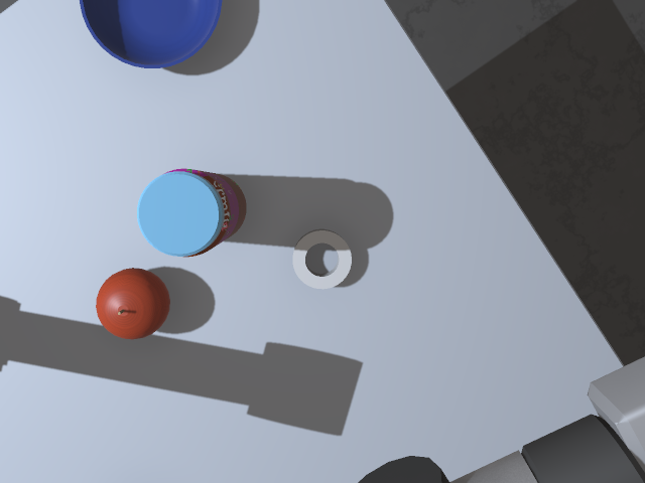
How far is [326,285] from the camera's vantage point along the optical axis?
1.698ft

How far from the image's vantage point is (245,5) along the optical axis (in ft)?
1.670

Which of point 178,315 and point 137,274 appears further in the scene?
point 178,315

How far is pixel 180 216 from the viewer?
0.379m

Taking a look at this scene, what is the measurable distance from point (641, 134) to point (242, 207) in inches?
48.34

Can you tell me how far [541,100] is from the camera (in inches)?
52.59

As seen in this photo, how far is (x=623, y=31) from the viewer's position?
1327 millimetres

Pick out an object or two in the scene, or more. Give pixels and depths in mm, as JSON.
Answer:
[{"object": "jar", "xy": [189, 211], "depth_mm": 379}]

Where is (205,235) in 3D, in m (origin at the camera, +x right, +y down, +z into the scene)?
(-0.083, -0.004, 0.381)

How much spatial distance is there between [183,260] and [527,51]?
1113 millimetres

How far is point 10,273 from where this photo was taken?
52.5 centimetres

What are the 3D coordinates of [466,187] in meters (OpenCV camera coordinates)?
(0.137, -0.052, 0.532)

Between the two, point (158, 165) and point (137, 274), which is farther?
point (158, 165)

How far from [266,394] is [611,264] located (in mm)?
1138

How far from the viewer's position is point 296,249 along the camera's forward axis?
51.3cm

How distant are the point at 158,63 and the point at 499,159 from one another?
1.036 meters

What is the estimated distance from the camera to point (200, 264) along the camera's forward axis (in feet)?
1.741

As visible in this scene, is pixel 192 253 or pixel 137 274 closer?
pixel 192 253
